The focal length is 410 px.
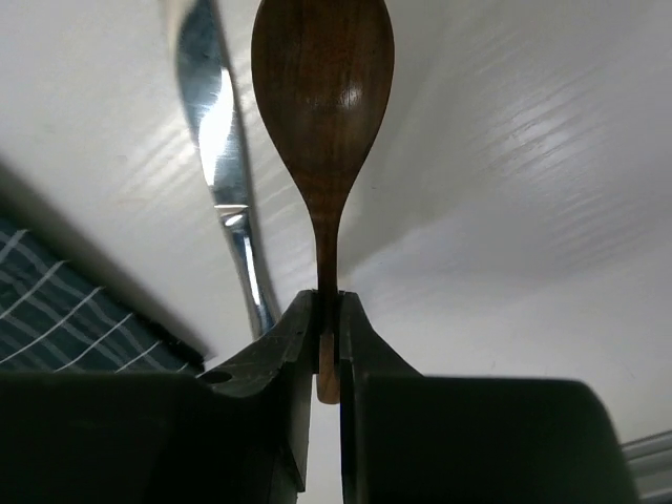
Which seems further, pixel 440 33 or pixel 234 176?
pixel 234 176

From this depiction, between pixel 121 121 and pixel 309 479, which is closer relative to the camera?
pixel 309 479

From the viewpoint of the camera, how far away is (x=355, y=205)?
0.148 meters

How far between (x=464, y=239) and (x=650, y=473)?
7.02 inches

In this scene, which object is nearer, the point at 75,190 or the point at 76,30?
the point at 76,30

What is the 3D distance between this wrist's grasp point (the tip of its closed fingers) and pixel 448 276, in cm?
4.9

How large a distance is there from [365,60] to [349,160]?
2.5 centimetres

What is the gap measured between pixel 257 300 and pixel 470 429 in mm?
149

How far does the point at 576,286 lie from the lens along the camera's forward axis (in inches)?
6.27

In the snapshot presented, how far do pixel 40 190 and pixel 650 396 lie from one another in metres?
0.273

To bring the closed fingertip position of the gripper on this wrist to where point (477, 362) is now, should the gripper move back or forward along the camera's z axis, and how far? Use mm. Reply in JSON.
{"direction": "forward", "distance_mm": 35}

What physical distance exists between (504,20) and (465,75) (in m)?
0.017

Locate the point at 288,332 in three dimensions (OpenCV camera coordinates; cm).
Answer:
(-1.4, 2.1, 10.4)

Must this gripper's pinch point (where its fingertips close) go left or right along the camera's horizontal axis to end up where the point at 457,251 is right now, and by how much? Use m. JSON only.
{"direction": "right", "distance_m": 0.048}

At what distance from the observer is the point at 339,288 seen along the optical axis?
16.7 cm

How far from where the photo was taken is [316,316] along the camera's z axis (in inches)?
4.79

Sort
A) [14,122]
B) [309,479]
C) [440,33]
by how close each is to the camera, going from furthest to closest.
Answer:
1. [14,122]
2. [440,33]
3. [309,479]

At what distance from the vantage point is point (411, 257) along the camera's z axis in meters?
0.158

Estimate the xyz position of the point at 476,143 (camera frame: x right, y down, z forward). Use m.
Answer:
(0.042, -0.034, 0.133)

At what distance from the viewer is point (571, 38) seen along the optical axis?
11.5 centimetres

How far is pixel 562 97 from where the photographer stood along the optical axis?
0.124 meters

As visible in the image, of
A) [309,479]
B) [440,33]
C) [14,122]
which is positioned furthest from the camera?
[14,122]

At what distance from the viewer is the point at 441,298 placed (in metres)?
0.167

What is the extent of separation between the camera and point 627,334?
6.70 inches

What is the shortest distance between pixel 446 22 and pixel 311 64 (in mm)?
46

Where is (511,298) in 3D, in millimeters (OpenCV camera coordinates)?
(67, 20, 165)

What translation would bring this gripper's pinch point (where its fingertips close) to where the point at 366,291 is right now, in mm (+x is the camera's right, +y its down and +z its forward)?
(15, -2, 18)
